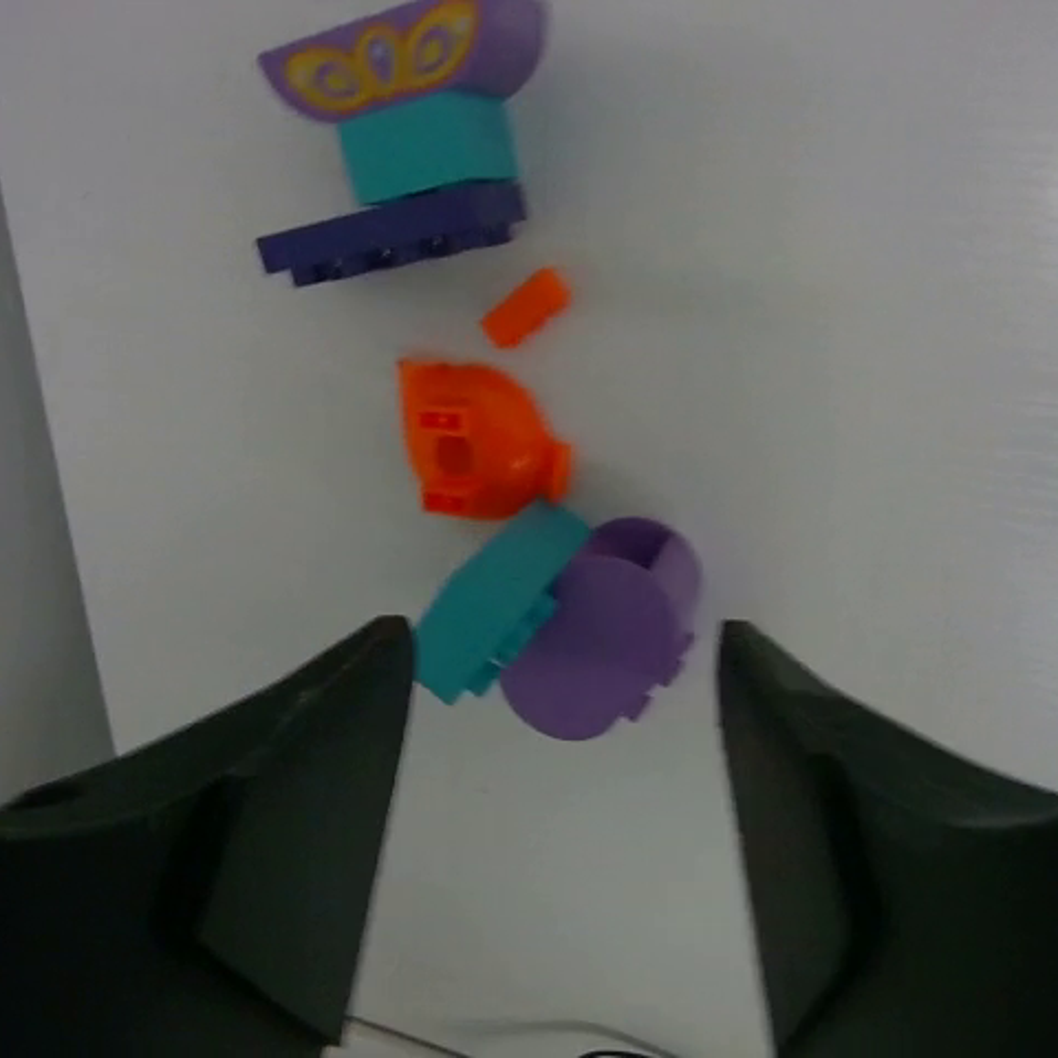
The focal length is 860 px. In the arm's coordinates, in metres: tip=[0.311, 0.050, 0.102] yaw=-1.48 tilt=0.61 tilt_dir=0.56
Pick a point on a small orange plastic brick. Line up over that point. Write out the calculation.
Small orange plastic brick: pixel (541, 296)
Going straight down, the gripper lands at: (686, 478)
Gap right in the picture ≈ -0.040 m
Gap up in the picture ≈ 0.049 m
Picture right, in the arm's axes = (cos(yaw), sin(yaw)) = (cos(-1.48), sin(-1.48)) = (0.091, -0.996)
Picture up, in the arm's axes = (-sin(yaw), cos(yaw)) = (0.996, 0.091)
Move = gap right · picture right + gap up · picture up = -0.040 · (0.091, -0.996) + 0.049 · (0.996, 0.091) = (0.045, 0.044) m
New position = tip + move = (0.311, 0.050) + (0.045, 0.044) = (0.356, 0.094) m
Distance to move = √(0.045² + 0.044²) = 0.063 m
Lined up to begin with (within 0.02 m)? 0.063 ≥ 0.02, so no
